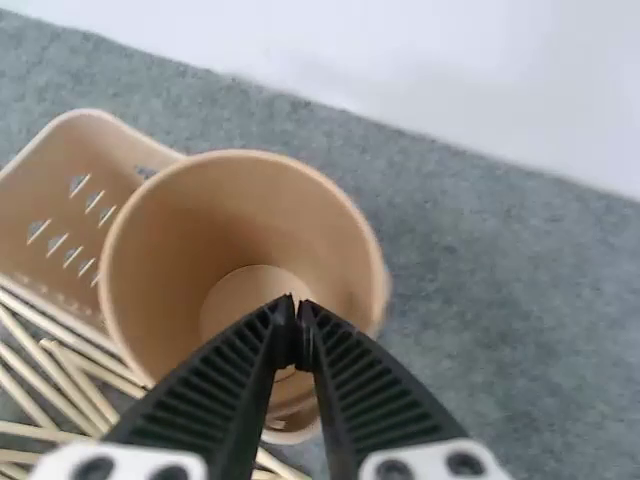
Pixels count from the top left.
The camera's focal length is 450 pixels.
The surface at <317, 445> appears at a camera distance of 28.4 cm.
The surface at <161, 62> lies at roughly 39.3 cm from the camera.
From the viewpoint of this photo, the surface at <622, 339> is 31.9 cm away.
